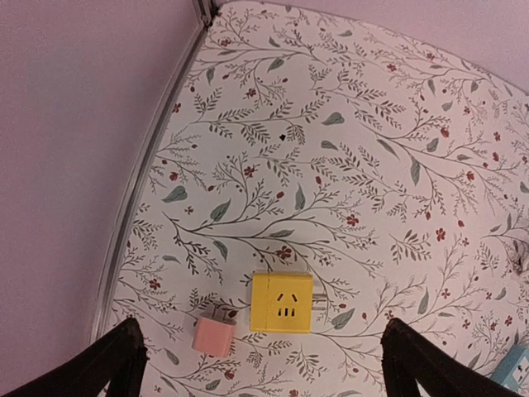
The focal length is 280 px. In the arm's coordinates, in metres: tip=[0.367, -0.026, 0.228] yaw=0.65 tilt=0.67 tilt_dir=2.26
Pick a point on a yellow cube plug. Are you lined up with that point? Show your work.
Yellow cube plug: at (283, 302)
Where the gripper would land if lowered vertically: (268, 290)
Gap right in the image ~ 0.014 m
Gap up in the image ~ -0.011 m
Image right, in the arm's axes = (cos(yaw), sin(yaw)) = (cos(0.65), sin(0.65)) = (0.796, 0.605)
Image up, in the arm's axes = (-sin(yaw), cos(yaw)) = (-0.605, 0.796)
Move = gap right * image right + gap up * image up = 0.014 * (0.796, 0.605) + (-0.011) * (-0.605, 0.796) = (0.018, 0.000) m
Goal = tip + move = (0.367, -0.026) + (0.018, 0.000) = (0.385, -0.026) m
Length of the move = sqrt(0.018**2 + 0.000**2) = 0.018 m
Lined up (within 0.02 m)? 0.018 < 0.02, so yes
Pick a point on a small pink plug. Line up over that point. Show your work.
Small pink plug: at (215, 335)
Where the gripper would land if lowered vertically: (268, 290)
Gap right in the image ~ -0.058 m
Gap up in the image ~ -0.055 m
Image right, in the arm's axes = (cos(yaw), sin(yaw)) = (cos(0.65), sin(0.65)) = (0.796, 0.605)
Image up, in the arm's axes = (-sin(yaw), cos(yaw)) = (-0.605, 0.796)
Move = gap right * image right + gap up * image up = -0.058 * (0.796, 0.605) + (-0.055) * (-0.605, 0.796) = (-0.013, -0.079) m
Goal = tip + move = (0.367, -0.026) + (-0.013, -0.079) = (0.354, -0.105) m
Length of the move = sqrt((-0.013)**2 + (-0.079)**2) = 0.080 m
Lined up before moving (within 0.02 m)? 0.080 >= 0.02, so no
